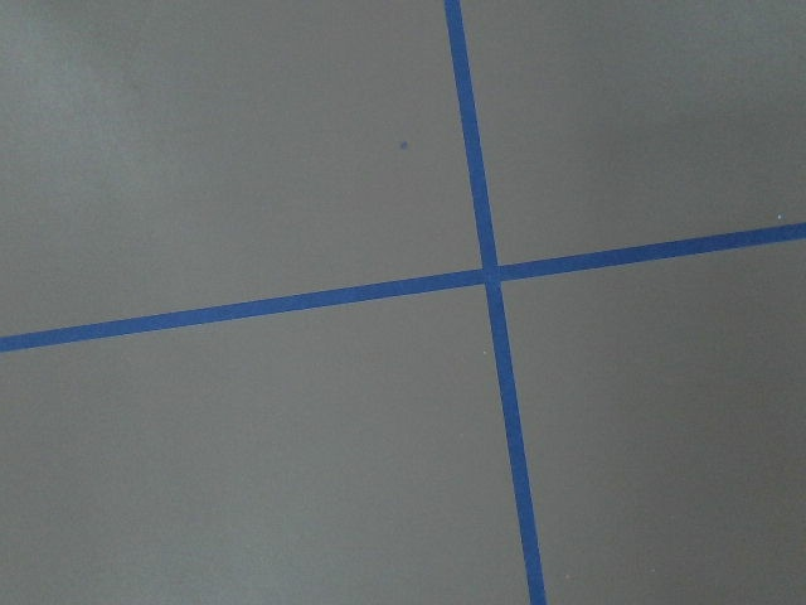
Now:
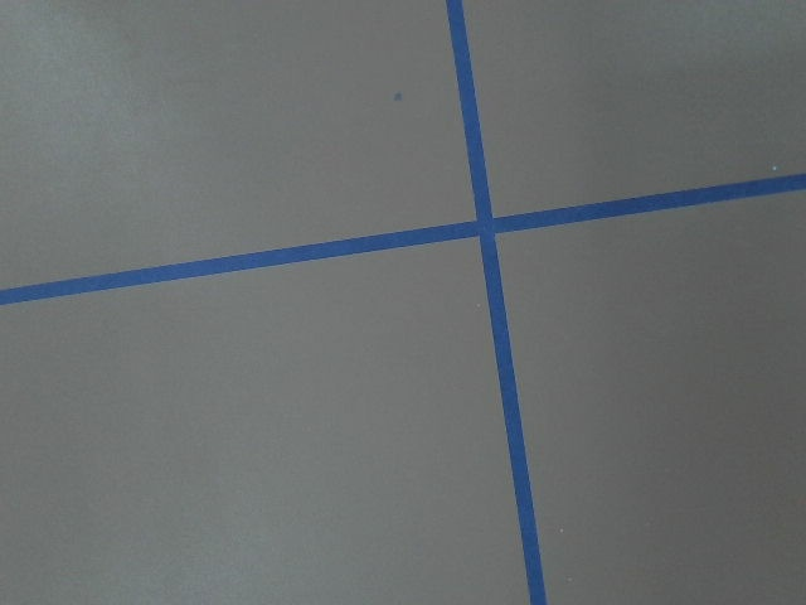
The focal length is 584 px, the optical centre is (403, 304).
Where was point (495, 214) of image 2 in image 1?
[500, 263]
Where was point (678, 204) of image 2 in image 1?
[683, 253]
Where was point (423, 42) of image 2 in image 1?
[429, 91]
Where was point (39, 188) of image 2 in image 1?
[47, 236]
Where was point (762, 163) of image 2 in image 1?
[767, 211]
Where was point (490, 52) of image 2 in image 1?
[495, 101]
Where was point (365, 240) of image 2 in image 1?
[372, 287]
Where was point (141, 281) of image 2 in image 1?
[149, 329]
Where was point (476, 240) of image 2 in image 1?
[482, 287]
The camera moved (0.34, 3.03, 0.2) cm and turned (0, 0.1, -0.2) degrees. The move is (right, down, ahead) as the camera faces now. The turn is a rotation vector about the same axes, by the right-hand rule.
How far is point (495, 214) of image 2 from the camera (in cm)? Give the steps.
In image 1: (500, 263)
Lens distortion: small
Without the rotation = (500, 263) rotated by (0, -0.1, 0.2) degrees = (499, 263)
Parallax in y = 263 - 214 = 49 px
Pixels from centre = 263 - 304 = -41 px
Depth = (focal length * move down - pixels from centre * move ahead) / parallax = (584 * 3.03 - (-41) * 0.2) / 49 = (1769.52 - (-8.2)) / 49 = 1777.72 / 49 = 36.3 cm
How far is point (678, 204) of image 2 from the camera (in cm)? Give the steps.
In image 1: (683, 253)
Lens distortion: small
Without the rotation = (683, 253) rotated by (0, -0.1, 0.2) degrees = (682, 254)
Parallax in y = 254 - 204 = 50 px
Pixels from centre = 254 - 304 = -50 px
Depth = (focal length * move down - pixels from centre * move ahead) / parallax = (584 * 3.03 - (-50) * 0.2) / 50 = (1769.52 - (-10)) / 50 = 1779.52 / 50 = 35.6 cm
